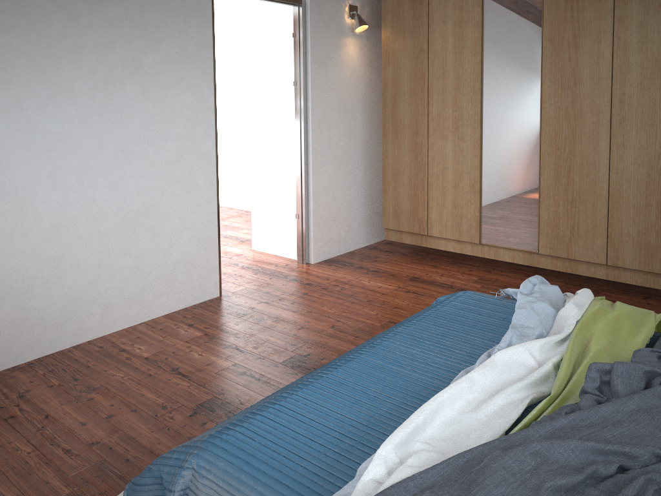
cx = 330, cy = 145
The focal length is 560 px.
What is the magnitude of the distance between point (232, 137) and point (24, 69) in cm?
410

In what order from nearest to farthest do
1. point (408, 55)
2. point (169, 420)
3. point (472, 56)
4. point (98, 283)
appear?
point (169, 420) → point (98, 283) → point (472, 56) → point (408, 55)

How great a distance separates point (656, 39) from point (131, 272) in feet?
11.2

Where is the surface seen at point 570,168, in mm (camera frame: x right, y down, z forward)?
(1598, 154, 3744)

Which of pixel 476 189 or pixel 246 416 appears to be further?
pixel 476 189

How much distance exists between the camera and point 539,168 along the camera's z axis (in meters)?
3.88

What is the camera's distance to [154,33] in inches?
131

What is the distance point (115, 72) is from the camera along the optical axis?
10.3ft

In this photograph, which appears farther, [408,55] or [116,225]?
[408,55]

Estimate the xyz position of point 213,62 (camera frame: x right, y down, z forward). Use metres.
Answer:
(-0.77, -0.55, 3.72)

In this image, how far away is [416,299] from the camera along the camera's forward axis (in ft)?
12.1

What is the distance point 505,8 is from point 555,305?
219cm

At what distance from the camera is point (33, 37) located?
2813 mm

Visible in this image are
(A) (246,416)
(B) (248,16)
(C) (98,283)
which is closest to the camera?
(A) (246,416)

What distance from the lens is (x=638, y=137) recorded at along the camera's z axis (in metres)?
3.47

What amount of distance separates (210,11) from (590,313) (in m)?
2.75

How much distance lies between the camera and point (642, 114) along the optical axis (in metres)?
3.45

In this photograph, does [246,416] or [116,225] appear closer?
[246,416]

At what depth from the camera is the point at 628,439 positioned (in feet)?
4.70

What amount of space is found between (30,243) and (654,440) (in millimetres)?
2743

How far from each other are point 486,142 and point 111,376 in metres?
2.85

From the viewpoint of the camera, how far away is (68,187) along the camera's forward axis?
298 cm

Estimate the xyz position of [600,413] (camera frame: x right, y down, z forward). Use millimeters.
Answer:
(733, 727, 1529)
